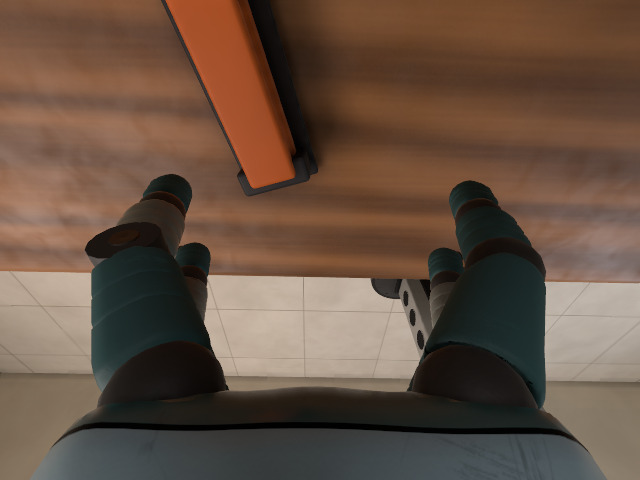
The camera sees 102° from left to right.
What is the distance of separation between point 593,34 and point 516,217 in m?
0.125

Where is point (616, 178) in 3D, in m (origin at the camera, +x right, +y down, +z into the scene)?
(0.234, -0.049, 0.203)

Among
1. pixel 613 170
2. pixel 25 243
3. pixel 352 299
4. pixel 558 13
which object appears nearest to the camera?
pixel 558 13

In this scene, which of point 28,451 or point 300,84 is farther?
point 28,451

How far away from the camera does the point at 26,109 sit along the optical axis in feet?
0.577

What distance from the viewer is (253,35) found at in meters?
0.135

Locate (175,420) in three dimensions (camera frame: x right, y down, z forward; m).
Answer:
(-0.018, 0.023, 0.033)

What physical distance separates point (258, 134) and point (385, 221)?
0.421 ft

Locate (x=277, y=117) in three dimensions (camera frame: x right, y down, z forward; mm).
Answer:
(-25, -73, 152)

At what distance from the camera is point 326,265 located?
256mm

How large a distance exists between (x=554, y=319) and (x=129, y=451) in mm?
2100

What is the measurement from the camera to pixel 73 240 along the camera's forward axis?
23.9 centimetres

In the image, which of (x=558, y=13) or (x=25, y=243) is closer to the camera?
(x=558, y=13)

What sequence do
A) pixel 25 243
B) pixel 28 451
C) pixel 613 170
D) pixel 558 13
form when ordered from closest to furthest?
pixel 558 13 → pixel 613 170 → pixel 25 243 → pixel 28 451

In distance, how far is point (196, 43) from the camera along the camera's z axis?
12.8cm

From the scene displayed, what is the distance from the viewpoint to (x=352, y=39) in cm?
15.3

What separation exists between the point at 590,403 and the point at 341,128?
2.786m

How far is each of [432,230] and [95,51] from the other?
10.69 inches

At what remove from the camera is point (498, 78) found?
165 mm

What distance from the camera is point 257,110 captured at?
14.5cm

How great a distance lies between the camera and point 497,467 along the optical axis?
0.028m

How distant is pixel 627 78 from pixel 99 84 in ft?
1.114

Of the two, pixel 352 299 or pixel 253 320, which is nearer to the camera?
pixel 352 299
